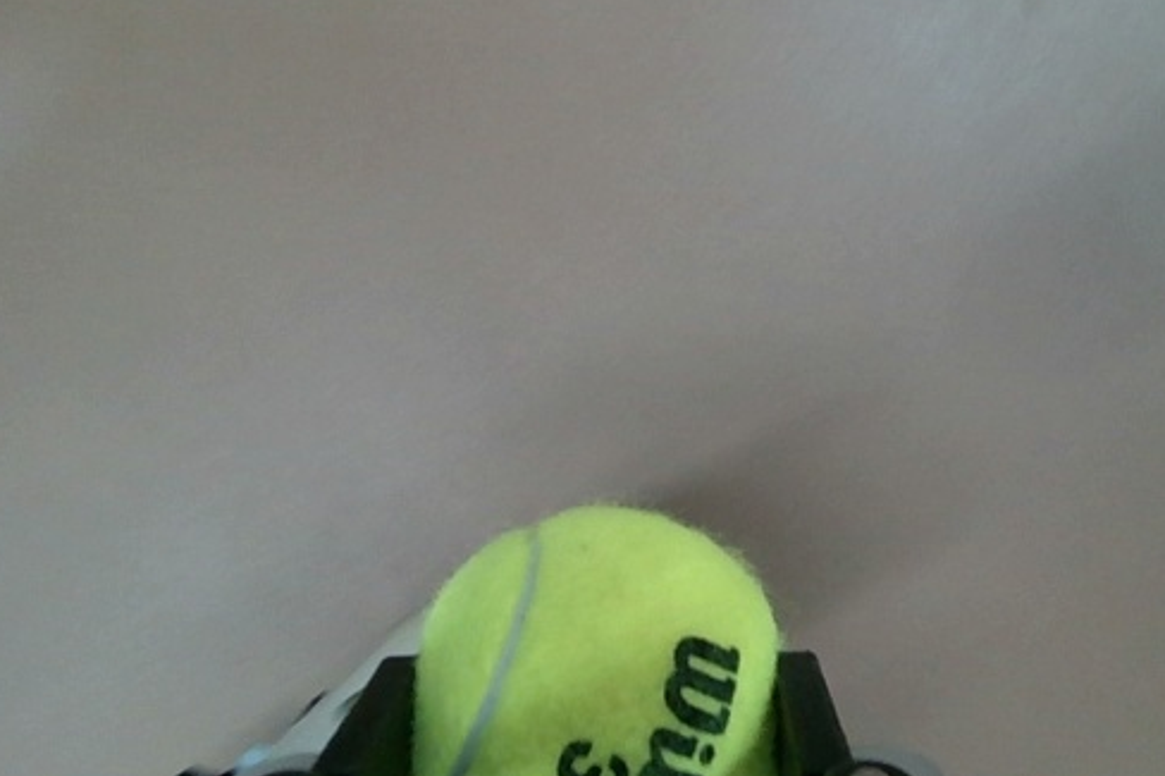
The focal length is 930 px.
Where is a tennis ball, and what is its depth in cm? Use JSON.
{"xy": [598, 653], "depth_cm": 13.2}
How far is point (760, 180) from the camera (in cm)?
38.4
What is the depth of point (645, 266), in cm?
39.5
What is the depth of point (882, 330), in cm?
38.6
